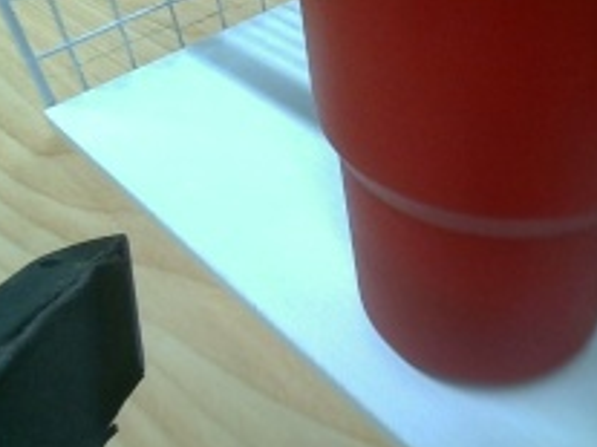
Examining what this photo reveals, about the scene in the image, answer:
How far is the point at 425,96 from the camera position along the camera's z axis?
3.94 inches

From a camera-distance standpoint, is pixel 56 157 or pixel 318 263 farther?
pixel 56 157

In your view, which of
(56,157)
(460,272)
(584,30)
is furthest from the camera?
(56,157)

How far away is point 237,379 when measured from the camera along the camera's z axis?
19.9 centimetres

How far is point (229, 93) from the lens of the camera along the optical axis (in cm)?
28.6

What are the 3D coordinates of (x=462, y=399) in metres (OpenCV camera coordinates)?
(0.044, 0.047, 0.163)

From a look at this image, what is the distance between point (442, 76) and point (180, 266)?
15.8 centimetres

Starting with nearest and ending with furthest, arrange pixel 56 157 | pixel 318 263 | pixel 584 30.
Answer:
1. pixel 584 30
2. pixel 318 263
3. pixel 56 157

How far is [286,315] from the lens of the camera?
7.57 inches

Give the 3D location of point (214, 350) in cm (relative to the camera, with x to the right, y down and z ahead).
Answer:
(-2.6, 4.0, 20.7)

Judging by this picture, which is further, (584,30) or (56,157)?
(56,157)

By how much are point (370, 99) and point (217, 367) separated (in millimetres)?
121

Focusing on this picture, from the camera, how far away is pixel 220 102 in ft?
0.924

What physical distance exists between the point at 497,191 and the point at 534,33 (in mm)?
31

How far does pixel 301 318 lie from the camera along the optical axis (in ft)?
0.624

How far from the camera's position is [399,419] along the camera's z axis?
16.3 centimetres

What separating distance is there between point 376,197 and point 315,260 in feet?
0.257

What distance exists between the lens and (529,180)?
10.4 centimetres

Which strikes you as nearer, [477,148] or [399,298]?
[477,148]

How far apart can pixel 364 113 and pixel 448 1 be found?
3.0 cm

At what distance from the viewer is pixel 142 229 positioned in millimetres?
252

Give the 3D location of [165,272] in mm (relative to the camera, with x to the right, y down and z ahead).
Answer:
(-46, 17, 234)
